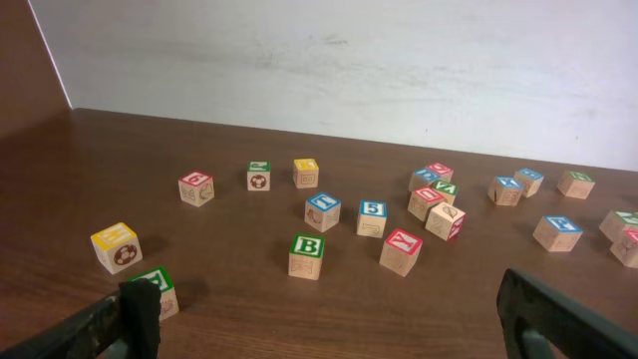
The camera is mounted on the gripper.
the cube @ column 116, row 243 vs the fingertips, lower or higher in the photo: Higher.
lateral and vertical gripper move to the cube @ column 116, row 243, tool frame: Left 18.8 centimetres, then down 11.2 centimetres.
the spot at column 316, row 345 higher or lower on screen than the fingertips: Lower.
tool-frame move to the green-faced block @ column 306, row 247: Left 1.2 centimetres, then down 12.5 centimetres, then forward 18.2 centimetres.
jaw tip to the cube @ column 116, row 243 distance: 27.7 centimetres.
